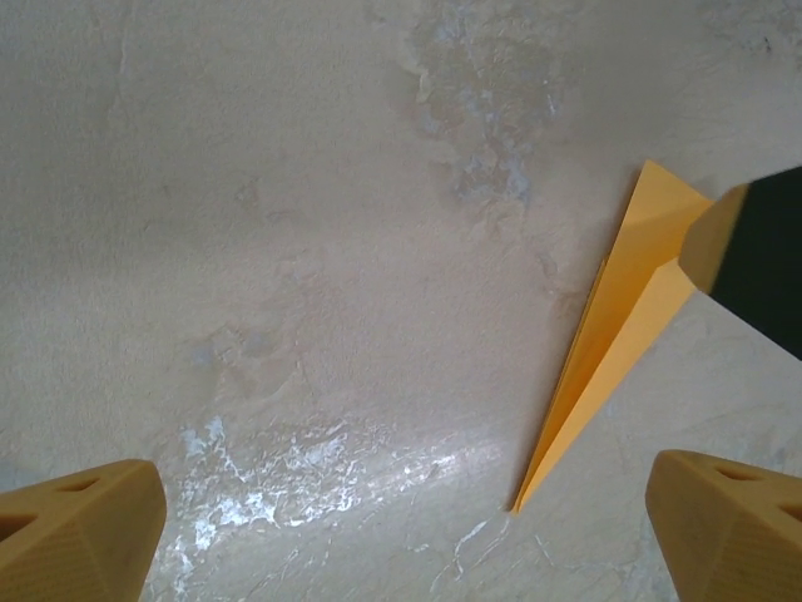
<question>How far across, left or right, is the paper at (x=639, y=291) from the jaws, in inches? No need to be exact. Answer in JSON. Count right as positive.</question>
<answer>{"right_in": 5}</answer>
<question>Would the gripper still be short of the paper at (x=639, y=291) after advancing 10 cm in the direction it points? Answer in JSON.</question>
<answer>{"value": true}</answer>
